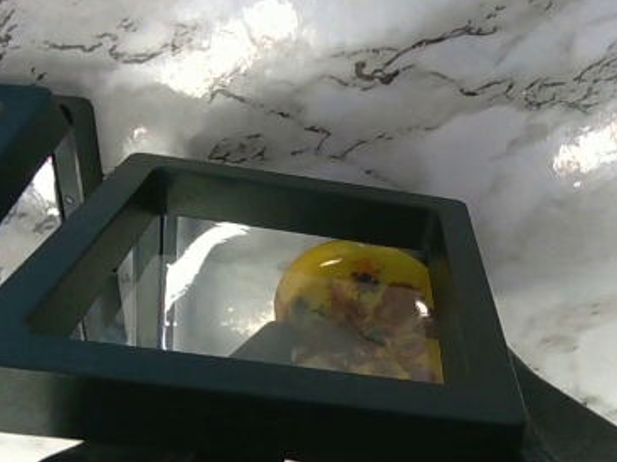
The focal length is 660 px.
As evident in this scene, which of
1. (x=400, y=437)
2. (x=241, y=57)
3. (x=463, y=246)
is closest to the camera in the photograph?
(x=400, y=437)

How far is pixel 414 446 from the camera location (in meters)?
0.081

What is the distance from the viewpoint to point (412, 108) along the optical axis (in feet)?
0.468

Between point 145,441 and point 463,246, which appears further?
point 463,246

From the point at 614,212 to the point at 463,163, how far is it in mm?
36

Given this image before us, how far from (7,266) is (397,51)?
116mm

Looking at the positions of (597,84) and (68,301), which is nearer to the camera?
(68,301)

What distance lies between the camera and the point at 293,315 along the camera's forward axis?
0.127m

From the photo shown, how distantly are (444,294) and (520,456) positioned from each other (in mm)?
38

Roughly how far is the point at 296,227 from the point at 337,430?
0.209 feet

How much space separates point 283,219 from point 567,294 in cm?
7.0

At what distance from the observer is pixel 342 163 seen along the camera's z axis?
15.1cm

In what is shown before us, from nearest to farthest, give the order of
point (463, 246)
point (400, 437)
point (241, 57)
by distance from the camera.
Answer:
point (400, 437) → point (463, 246) → point (241, 57)

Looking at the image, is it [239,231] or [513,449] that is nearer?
[513,449]

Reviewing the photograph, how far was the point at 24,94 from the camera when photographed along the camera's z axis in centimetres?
14.4

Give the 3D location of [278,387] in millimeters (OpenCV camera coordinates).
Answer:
(-4, 19, 83)

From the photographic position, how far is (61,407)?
82 mm

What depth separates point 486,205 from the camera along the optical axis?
0.148 m

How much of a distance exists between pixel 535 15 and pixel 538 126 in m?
0.023

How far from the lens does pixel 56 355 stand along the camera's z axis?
0.083 metres

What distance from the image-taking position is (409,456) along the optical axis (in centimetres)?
8.1

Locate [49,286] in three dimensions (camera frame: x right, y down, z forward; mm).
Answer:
(-36, 8, 98)

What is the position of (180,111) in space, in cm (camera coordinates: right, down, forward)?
(-2.8, -2.7, 15.5)
